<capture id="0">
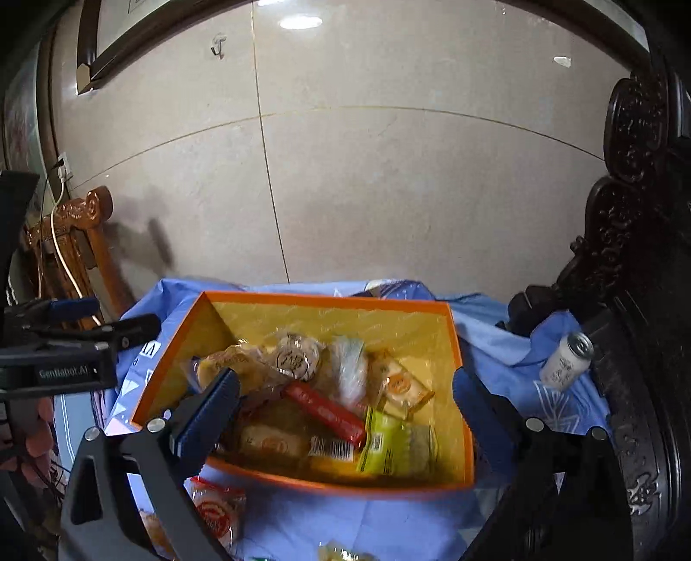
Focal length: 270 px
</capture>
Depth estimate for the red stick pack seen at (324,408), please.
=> 28.3 cm
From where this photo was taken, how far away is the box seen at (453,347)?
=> 27.1 cm
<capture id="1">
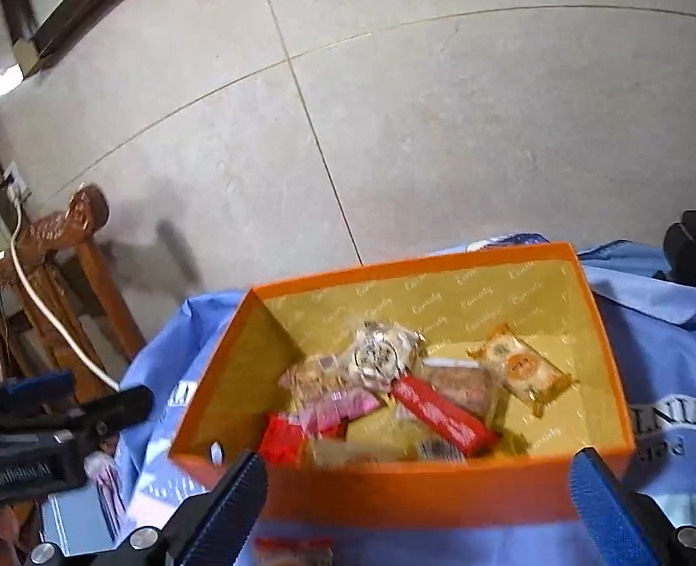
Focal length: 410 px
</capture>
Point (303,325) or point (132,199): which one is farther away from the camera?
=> point (132,199)
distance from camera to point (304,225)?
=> 54.0 cm
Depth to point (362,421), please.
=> 39.1 cm
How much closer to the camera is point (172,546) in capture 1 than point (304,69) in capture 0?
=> 17.8 cm
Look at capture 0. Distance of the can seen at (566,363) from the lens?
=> 27.0 cm
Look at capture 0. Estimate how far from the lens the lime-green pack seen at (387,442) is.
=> 25.2 cm
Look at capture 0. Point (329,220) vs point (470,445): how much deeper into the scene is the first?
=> 21.2 cm
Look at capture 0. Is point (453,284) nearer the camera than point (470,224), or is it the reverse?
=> point (470,224)
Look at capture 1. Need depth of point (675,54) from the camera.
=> 26.8 cm
